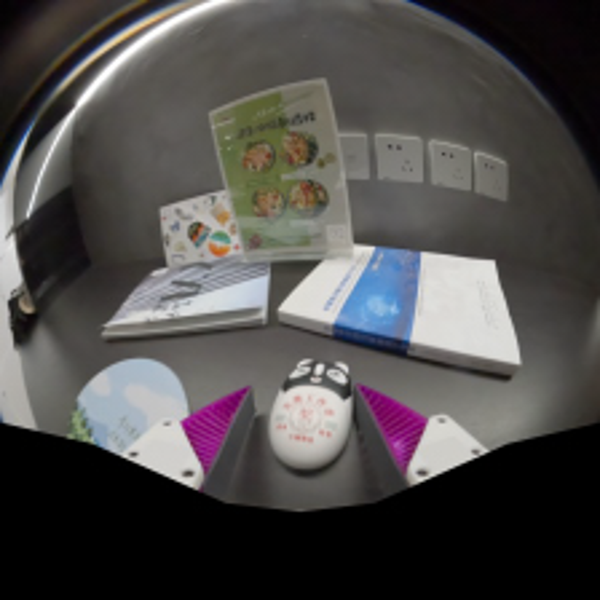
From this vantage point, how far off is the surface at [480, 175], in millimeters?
294 millimeters, roughly.

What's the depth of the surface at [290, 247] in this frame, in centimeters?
Approximately 41 centimeters.

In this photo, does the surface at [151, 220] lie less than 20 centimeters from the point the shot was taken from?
No.

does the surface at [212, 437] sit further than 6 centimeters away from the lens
Yes.

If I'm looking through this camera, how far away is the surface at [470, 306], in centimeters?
About 24 centimeters from the camera.

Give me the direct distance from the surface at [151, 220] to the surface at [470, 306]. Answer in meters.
Around 0.74 meters, point to point.

